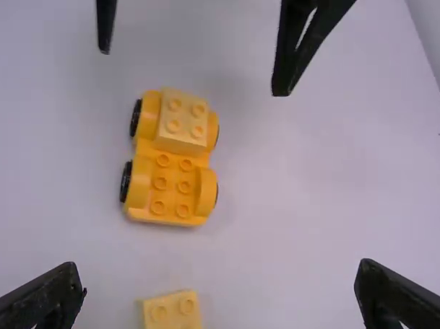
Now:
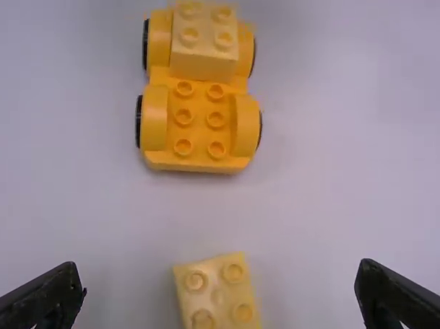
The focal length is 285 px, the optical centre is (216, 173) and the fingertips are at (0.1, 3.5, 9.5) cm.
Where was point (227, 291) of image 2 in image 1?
[182, 320]
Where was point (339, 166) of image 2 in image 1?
[271, 223]
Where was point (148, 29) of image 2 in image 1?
[140, 109]
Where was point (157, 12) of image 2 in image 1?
[148, 96]
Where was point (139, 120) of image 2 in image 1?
[128, 182]
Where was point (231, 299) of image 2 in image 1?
[184, 326]
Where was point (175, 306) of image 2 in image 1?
out of view
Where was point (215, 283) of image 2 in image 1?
[173, 313]
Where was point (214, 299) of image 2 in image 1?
[171, 326]
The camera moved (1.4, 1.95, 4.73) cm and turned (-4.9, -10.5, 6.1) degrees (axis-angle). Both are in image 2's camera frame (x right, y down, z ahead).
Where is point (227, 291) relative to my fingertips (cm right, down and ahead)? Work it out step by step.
Match in image 1: (182, 320)
Lens distortion: small, but the point shifts too little to triangulate reliably
Estimated depth ≈ 12.0 cm
Right of the camera = (x - centre x) * depth / focal length = (227 - 216) * 12.0 / 285 = 0.5 cm
Down from the camera = (y - centre y) * depth / focal length = (291 - 173) * 12.0 / 285 = 5.0 cm
Offset = (right, down, depth) - fingertips = (0.5, 5.0, 12.0) - (0.1, 3.5, 9.5) = (0.4, 1.5, 2.5) cm
Would closing now pinch that exact spot? no
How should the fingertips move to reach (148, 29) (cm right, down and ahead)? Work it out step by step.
Match in image 1: (140, 109)
Lens distortion: small
Without the rotation = (140, 109) rotated by (4.9, 10.5, -6.1) degrees = (185, 91)
Shift in y = 91 - 29 = 62 px
Pixels from centre = 91 - 173 = -82 px
Depth = (focal length * move down - pixels from centre * move ahead) / shift = (285 * 1.95 - (-82) * 4.73) / 62 = (555.75 - (-387.86)) / 62 = 943.61 / 62 = 15.2 cm
Right of the camera = (x - centre x) * depth / focal length = (148 - 216) * 15.2 / 285 = -3.6 cm
Down from the camera = (y - centre y) * depth / focal length = (29 - 173) * 15.2 / 285 = -7.7 cm
Offset = (right, down, depth) - fingertips = (-3.6, -7.7, 15.2) - (0.1, 3.5, 9.5) = (-3.7, -11.2, 5.7) cm
Would closing now pinch that exact spot? no
